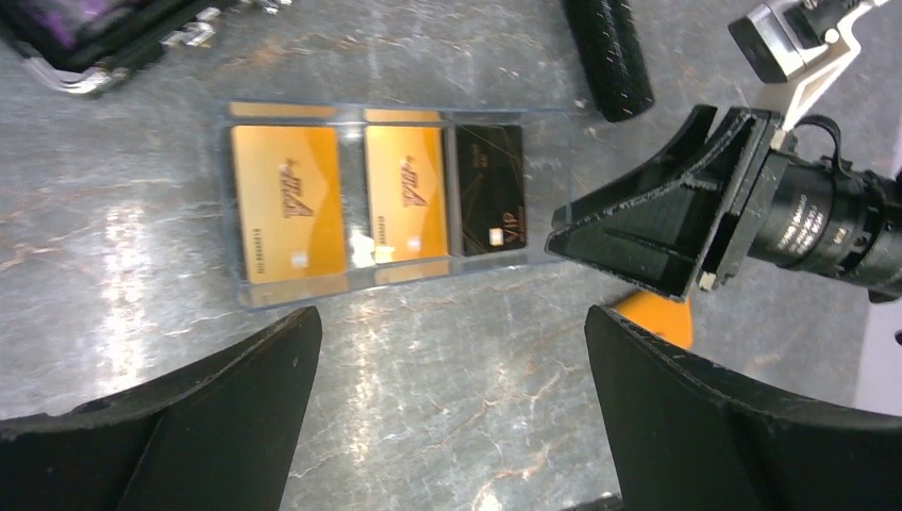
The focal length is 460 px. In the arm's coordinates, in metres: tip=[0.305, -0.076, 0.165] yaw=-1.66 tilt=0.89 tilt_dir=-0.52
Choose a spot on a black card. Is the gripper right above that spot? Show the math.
Black card: pixel (489, 144)
Spot straight below the gripper: (343, 269)
Offset right in the picture ≈ 0.095 m
Offset up in the picture ≈ 0.078 m
Picture right, in the arm's axes = (cos(yaw), sin(yaw)) = (cos(-1.66), sin(-1.66)) = (-0.089, -0.996)
Picture up, in the arm's axes = (-sin(yaw), cos(yaw)) = (0.996, -0.089)
Move = offset right × picture right + offset up × picture up = 0.095 × (-0.089, -0.996) + 0.078 × (0.996, -0.089) = (0.069, -0.102) m
Target = tip + move = (0.305, -0.076) + (0.069, -0.102) = (0.374, -0.178) m
Distance to move = √(0.069² + (-0.102)²) = 0.123 m
Lined up (within 0.02 m)? 0.123 ≥ 0.02, so no
